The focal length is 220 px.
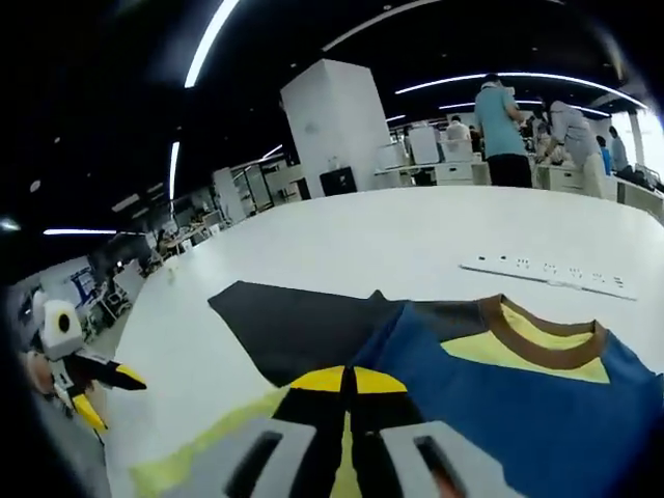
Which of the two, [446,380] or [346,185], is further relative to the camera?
[346,185]

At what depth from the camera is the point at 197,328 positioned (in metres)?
0.294

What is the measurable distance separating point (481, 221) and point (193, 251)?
4.296 ft

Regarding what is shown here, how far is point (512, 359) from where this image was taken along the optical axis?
121mm

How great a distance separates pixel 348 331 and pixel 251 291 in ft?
0.748

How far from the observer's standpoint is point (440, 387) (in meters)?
0.127

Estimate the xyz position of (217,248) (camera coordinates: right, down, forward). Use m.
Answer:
(-0.563, -0.072, 0.851)

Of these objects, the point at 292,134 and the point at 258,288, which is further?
the point at 292,134

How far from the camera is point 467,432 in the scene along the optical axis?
8.8 cm

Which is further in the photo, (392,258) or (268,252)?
(268,252)

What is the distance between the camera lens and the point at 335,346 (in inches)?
8.05

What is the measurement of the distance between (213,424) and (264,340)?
120 millimetres

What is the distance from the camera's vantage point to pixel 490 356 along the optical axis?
13.4 centimetres

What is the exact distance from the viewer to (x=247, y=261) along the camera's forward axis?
53.6 centimetres

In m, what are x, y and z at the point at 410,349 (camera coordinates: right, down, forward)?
(0.054, 0.070, 0.166)

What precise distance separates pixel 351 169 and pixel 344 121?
24.35 inches

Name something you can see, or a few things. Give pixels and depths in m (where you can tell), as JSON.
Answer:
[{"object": "blue garment", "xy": [519, 414]}, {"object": "white power strip", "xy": [551, 275]}, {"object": "dark grey cloth", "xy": [301, 327], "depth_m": 0.243}]

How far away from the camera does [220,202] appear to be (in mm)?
4761
